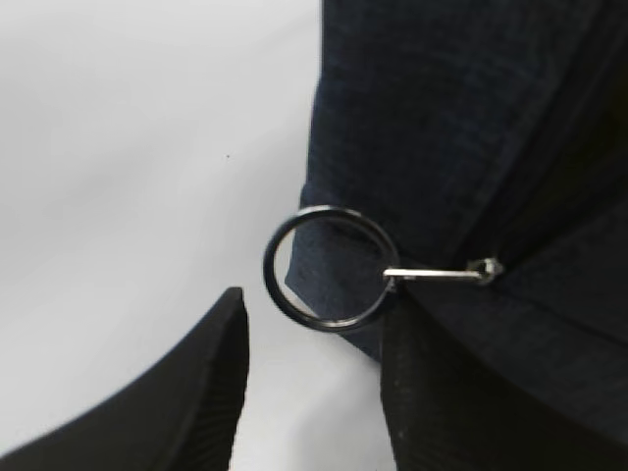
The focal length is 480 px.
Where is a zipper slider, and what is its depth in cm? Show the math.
Position in the image: (481, 272)
Edge pixels: (384, 271), (502, 271)
Apparent size = 502 - 384 = 118 px
Actual size ≈ 2.5 cm
Distance = focal length * actual size / apparent size = 480 * 2.5 / 118 = 10.2 cm
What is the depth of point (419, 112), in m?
0.078
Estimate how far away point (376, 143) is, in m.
0.085
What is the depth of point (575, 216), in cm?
7.7
